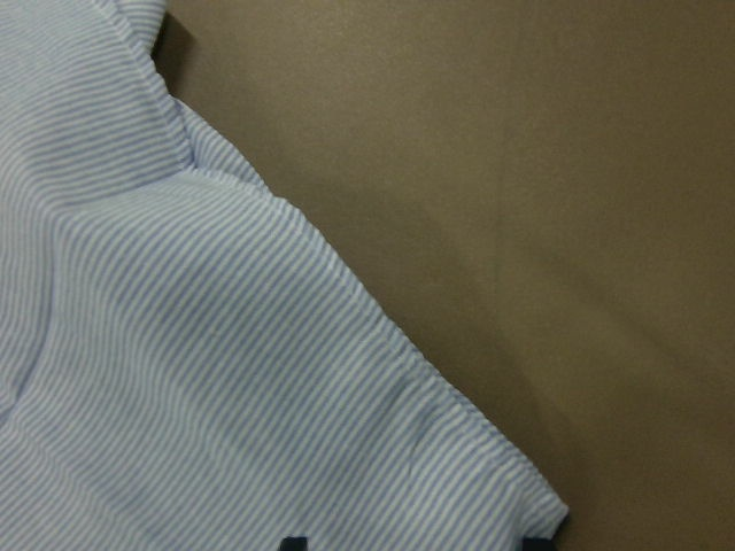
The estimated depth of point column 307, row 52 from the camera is 0.19m.
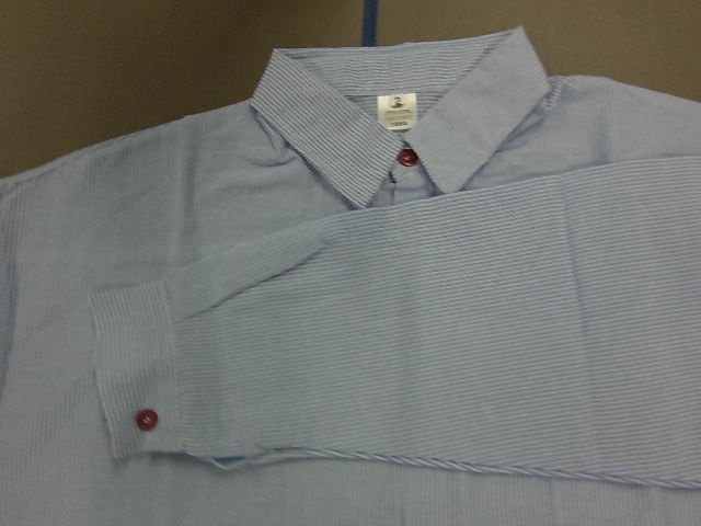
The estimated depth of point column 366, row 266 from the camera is 0.31m.
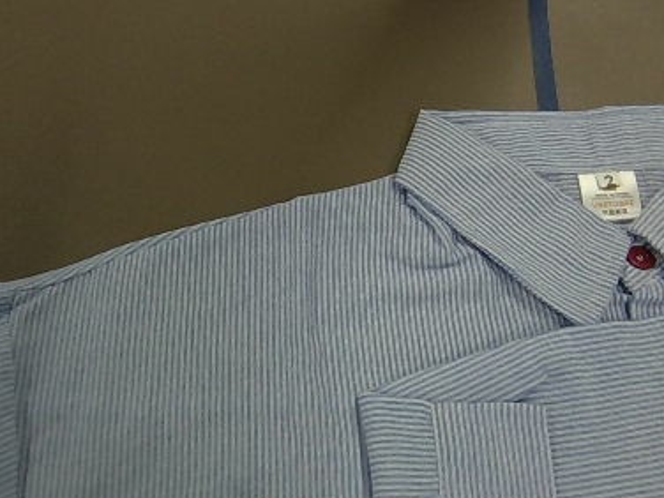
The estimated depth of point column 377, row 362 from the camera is 0.33m.
